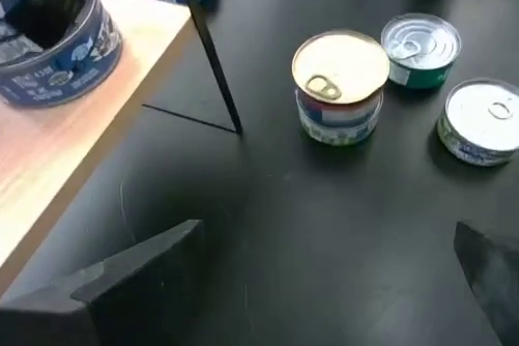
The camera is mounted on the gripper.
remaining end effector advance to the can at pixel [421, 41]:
298 mm
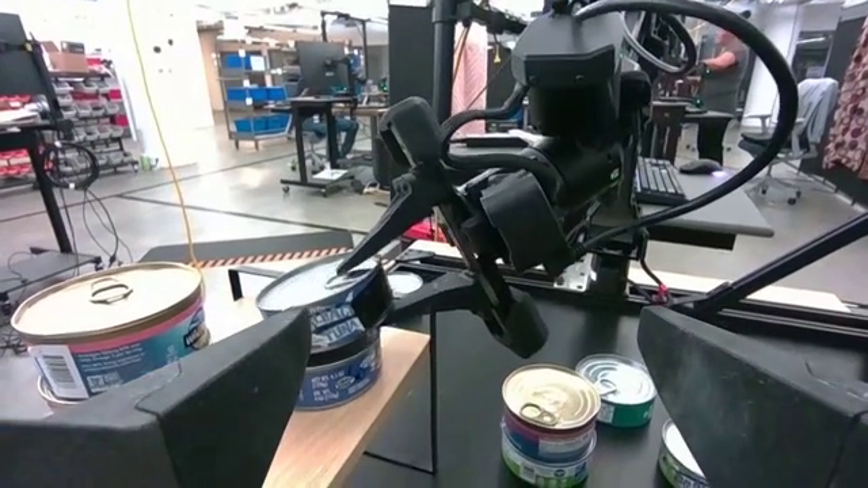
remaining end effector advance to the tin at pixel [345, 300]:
145 mm
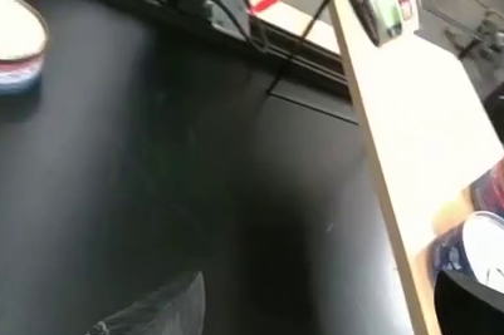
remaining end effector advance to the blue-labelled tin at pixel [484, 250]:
146 mm
